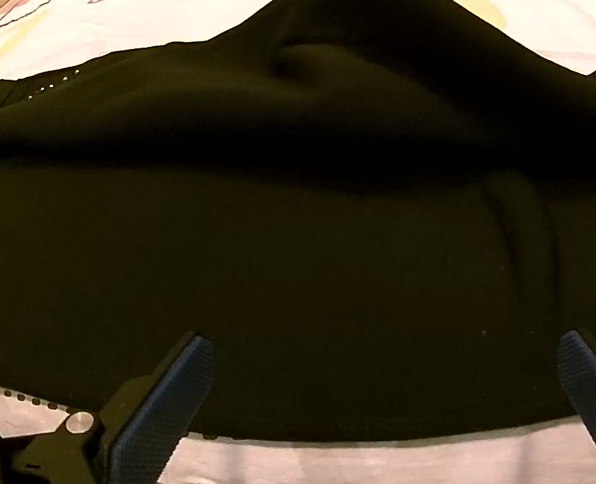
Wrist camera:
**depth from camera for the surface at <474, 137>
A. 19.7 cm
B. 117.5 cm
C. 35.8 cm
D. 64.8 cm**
A

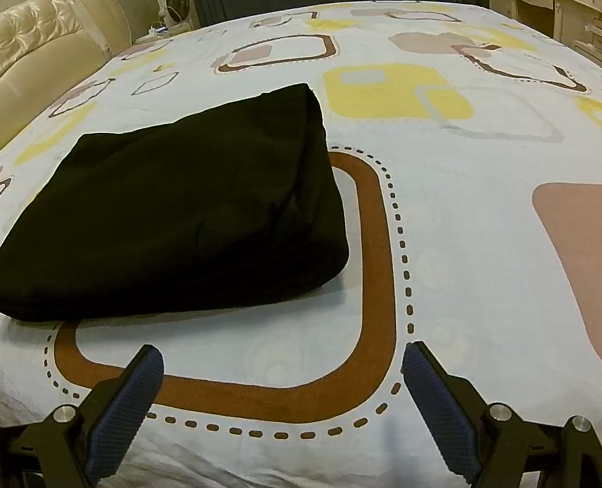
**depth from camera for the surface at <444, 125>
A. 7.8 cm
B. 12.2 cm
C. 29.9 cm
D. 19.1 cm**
C

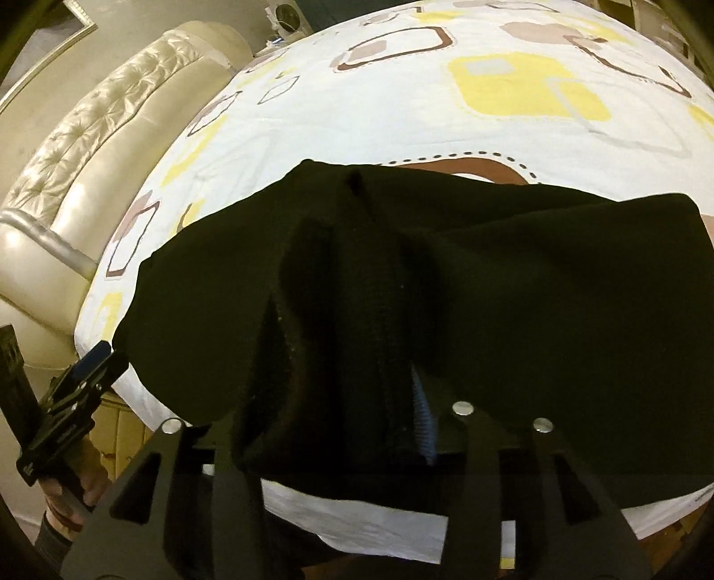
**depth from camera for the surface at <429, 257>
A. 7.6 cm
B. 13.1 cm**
B

